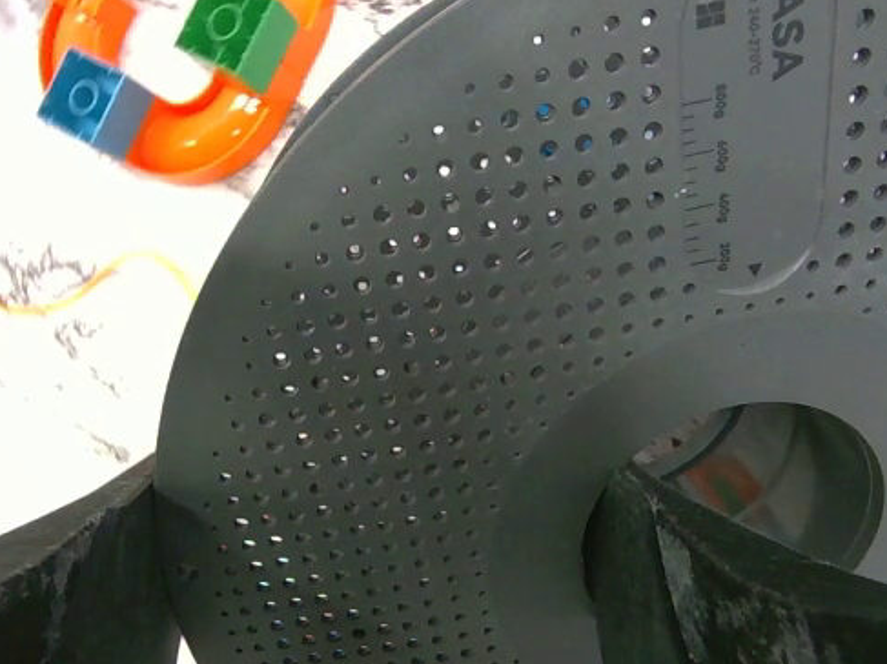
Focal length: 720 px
To put a marker next to the blue block at pixel column 95, row 102 on the side nearest the black perforated plastic spool at pixel column 463, row 302, should it go on the right or left of the blue block at pixel column 95, row 102 in the photo?
=> right
Someone meant to say 'the left one' of the green block at pixel column 241, row 30 and the blue block at pixel column 95, row 102, as the camera sees them, but said 'the right one' by mistake. Which did they intend, the green block at pixel column 241, row 30 or the blue block at pixel column 95, row 102?
=> the blue block
Reading the objects left to right like words in a sentence, does the black perforated plastic spool at pixel column 463, row 302 come after or before the green block at pixel column 241, row 30?
=> after
